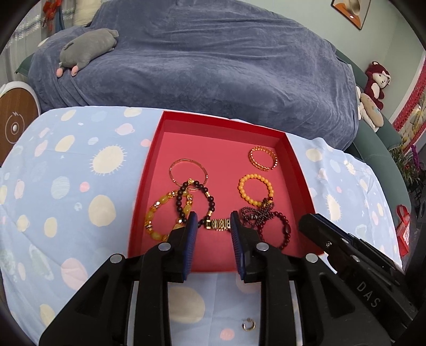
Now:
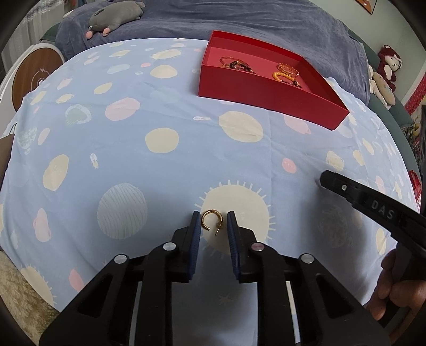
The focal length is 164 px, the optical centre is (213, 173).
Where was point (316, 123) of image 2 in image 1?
hidden
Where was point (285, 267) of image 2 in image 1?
on the gripper
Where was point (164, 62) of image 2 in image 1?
[102, 184]
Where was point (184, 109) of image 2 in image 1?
hidden
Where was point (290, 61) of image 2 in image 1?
[268, 140]
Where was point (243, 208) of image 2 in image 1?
out of view
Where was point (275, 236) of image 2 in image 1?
out of view
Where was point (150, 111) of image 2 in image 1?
hidden
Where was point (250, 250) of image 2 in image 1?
on the gripper
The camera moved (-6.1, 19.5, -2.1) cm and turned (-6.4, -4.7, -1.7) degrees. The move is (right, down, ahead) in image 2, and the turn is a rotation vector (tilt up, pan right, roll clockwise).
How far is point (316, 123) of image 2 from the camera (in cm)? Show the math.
Same point in image 1: hidden, so can't triangulate
Depth ≈ 22.2 cm
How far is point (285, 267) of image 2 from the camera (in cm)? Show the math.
Same point in image 1: it moves with the camera, so can't triangulate
Depth ≈ 6.6 cm
